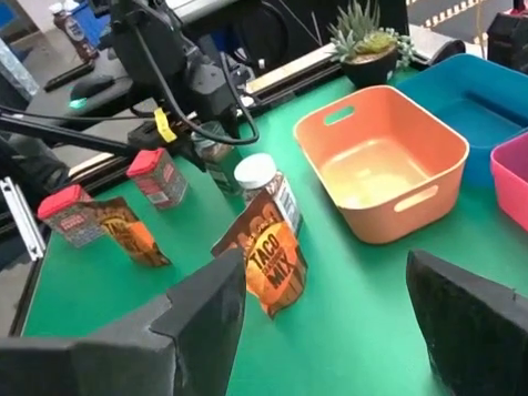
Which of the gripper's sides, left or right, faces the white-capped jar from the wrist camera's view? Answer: left
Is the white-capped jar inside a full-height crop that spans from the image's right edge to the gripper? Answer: no
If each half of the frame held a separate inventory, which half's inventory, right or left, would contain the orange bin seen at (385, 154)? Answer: right
